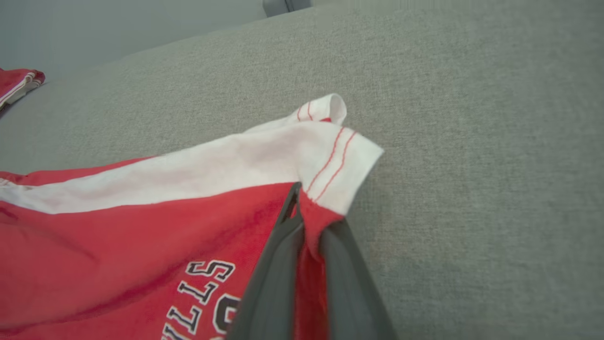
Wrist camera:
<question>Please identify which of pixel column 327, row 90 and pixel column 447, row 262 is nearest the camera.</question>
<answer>Pixel column 447, row 262 is nearer the lens.</answer>
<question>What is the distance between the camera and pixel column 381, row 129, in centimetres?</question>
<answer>Pixel column 381, row 129 sits about 14.0 centimetres away.</answer>
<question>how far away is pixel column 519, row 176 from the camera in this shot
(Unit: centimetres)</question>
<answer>Roughly 11.2 centimetres.</answer>
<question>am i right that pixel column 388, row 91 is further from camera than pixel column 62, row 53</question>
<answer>no</answer>
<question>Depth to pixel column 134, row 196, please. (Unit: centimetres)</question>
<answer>It's 16.1 centimetres away.</answer>
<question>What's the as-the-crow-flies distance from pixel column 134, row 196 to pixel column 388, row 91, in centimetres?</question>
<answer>approx 18.9 centimetres</answer>
